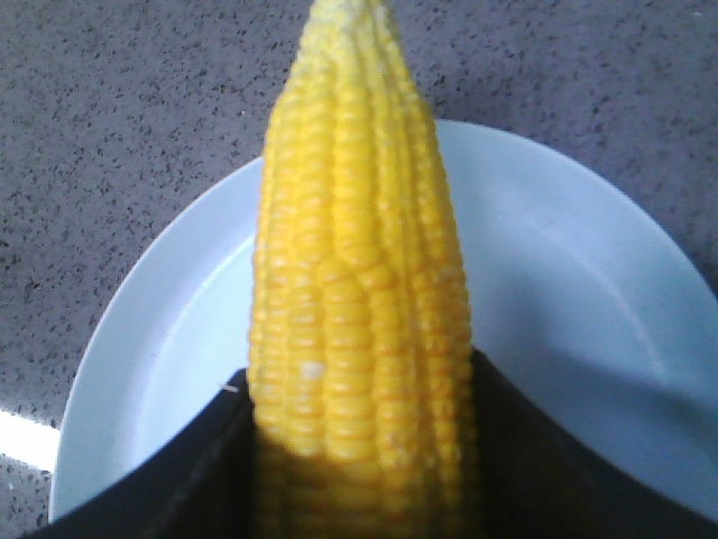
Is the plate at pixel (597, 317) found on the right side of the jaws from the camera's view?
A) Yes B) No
A
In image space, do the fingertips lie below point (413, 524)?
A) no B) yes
A
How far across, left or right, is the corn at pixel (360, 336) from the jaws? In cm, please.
Left by 0.2 cm.
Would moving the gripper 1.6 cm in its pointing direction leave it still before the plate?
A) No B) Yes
B
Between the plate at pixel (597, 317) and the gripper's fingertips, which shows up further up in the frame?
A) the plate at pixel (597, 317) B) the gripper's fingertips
A
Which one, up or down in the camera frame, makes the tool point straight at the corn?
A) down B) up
B
